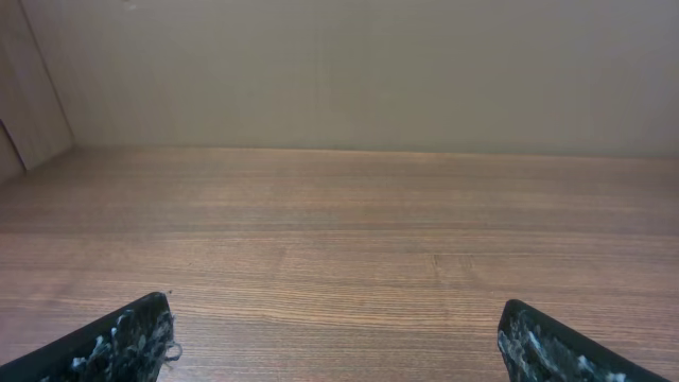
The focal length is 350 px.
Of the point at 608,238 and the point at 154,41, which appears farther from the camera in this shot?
the point at 154,41

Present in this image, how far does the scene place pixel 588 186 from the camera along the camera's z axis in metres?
0.508

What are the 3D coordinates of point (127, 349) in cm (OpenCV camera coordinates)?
(-4.8, 3.5, 7.6)

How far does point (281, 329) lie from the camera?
295mm

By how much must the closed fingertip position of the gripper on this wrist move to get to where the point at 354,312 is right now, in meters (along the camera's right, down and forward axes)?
(0.014, 0.075, 0.215)

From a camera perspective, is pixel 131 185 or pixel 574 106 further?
pixel 574 106

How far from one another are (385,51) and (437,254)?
345 mm

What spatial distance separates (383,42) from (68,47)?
0.534 m

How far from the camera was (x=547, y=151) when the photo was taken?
0.621 m

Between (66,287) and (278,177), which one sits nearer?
(66,287)

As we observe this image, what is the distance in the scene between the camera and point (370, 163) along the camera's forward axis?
576 millimetres

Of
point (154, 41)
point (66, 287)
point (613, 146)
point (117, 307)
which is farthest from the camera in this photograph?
point (613, 146)

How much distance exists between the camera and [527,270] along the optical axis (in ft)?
1.171

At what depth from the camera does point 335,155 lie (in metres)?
0.607

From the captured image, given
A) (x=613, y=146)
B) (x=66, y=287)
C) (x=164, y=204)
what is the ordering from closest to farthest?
1. (x=66, y=287)
2. (x=164, y=204)
3. (x=613, y=146)

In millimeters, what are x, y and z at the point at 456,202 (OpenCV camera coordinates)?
(160, 14, 471)

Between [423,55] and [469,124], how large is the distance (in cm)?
14.7

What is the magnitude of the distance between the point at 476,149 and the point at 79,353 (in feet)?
2.125

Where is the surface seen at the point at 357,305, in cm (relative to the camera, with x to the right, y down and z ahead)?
(1.6, 10.4, 31.7)

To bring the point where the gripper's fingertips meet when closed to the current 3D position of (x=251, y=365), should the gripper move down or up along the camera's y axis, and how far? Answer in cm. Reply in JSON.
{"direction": "down", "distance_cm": 10.1}

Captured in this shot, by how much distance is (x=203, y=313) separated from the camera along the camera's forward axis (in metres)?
0.310

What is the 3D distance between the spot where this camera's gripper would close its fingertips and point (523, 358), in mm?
48

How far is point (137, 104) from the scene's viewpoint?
625 millimetres

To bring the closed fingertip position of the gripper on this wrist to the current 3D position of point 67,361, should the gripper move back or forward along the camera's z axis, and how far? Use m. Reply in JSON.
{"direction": "back", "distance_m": 0.035}

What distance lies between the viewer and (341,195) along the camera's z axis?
49.0 centimetres

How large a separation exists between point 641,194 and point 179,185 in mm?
674

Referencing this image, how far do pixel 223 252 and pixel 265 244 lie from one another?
0.047 m
